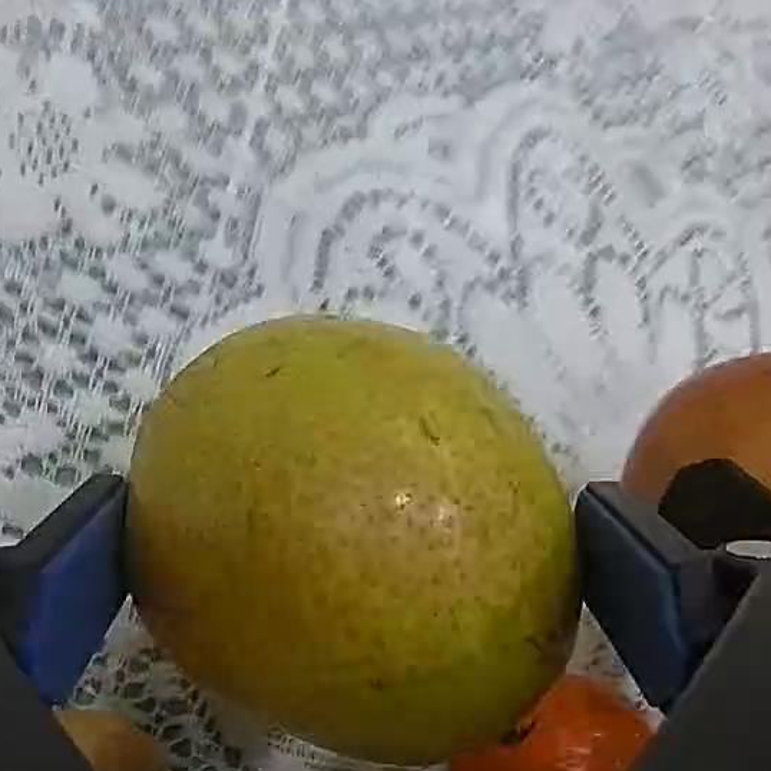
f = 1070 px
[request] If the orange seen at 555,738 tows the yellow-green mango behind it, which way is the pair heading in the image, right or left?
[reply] right
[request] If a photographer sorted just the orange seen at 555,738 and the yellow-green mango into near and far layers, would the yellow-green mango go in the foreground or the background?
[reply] the foreground
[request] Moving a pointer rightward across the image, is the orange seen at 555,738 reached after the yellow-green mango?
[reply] yes
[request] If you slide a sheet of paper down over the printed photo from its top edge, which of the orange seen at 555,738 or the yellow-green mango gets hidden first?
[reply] the yellow-green mango
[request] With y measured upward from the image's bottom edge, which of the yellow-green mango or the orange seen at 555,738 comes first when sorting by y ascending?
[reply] the orange
